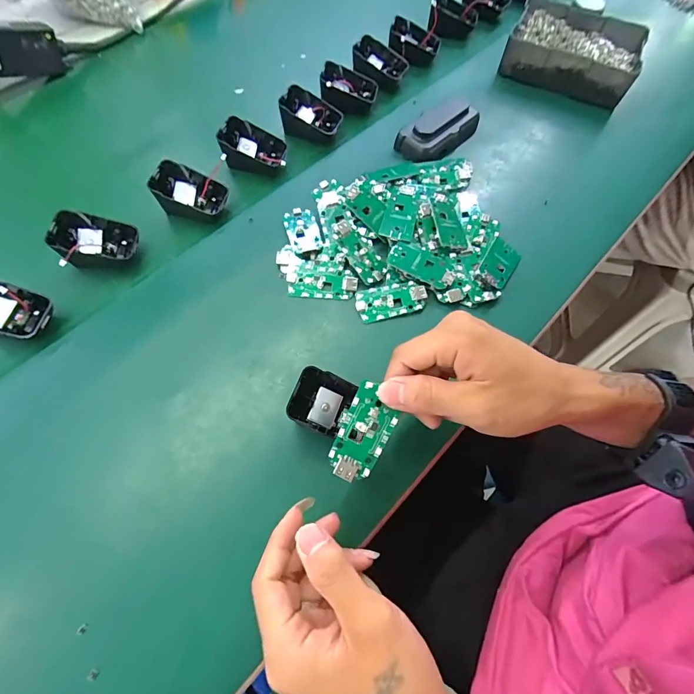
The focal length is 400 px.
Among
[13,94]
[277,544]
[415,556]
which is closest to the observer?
[277,544]

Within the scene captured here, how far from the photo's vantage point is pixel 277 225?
398mm

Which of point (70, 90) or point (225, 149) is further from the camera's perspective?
point (70, 90)

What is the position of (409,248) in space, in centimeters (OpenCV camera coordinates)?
(5.9, -9.3, 37.5)

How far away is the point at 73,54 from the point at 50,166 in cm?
15.0

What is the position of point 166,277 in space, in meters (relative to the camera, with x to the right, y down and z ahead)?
(-0.177, -0.068, 0.388)

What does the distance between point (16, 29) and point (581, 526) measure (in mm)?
844

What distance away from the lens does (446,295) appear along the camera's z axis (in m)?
0.365

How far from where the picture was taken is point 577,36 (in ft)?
1.725

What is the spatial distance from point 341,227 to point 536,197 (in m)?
0.336

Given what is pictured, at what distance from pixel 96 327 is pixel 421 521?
419 mm

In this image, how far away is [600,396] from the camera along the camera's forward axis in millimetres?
243

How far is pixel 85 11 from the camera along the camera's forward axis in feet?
1.828

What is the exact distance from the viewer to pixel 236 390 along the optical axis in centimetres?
32.5

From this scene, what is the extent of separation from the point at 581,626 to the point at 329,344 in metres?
0.325

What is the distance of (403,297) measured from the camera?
366 millimetres

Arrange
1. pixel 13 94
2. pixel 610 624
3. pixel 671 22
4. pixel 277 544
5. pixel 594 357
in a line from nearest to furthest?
pixel 277 544 → pixel 610 624 → pixel 13 94 → pixel 671 22 → pixel 594 357

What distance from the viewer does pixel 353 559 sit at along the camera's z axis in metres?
0.244

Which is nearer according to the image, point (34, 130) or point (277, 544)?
point (277, 544)

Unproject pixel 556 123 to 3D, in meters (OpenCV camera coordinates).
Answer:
(0.258, -0.276, 0.490)

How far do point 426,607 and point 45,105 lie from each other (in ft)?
2.650

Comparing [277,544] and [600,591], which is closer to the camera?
[277,544]

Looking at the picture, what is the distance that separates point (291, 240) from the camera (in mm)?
385
